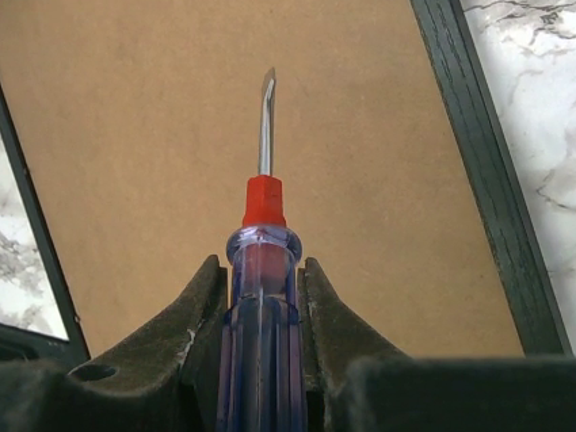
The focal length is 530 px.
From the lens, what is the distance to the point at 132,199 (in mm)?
335

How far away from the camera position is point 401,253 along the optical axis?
0.240 m

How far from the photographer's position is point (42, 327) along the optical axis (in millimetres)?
450

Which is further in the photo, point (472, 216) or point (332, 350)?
point (472, 216)

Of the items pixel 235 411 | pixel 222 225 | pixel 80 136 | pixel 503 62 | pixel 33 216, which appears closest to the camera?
pixel 235 411

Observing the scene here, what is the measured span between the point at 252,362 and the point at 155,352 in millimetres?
28

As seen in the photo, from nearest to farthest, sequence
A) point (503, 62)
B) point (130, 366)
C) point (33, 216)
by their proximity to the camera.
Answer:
point (130, 366)
point (503, 62)
point (33, 216)

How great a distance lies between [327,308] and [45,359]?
425 millimetres

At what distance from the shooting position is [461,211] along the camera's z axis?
22.1 centimetres

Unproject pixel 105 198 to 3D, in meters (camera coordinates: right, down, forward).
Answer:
(-0.120, -0.012, 0.350)

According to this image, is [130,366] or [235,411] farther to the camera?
[235,411]

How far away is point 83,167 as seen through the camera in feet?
1.168

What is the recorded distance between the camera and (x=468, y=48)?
0.675ft

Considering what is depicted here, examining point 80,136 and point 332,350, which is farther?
point 80,136

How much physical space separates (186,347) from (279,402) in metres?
0.025

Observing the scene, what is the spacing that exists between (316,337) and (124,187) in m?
0.272

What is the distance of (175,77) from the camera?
0.961 ft

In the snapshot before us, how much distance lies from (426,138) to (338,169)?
0.045m

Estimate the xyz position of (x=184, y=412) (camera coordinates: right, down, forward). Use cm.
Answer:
(-1.2, 2.2, 6.1)

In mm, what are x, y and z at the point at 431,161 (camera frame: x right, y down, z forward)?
(61, -23, 223)

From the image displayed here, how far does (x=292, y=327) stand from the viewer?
0.382 feet

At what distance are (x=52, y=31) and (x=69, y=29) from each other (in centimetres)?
2.0

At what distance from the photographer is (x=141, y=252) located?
1.118 feet
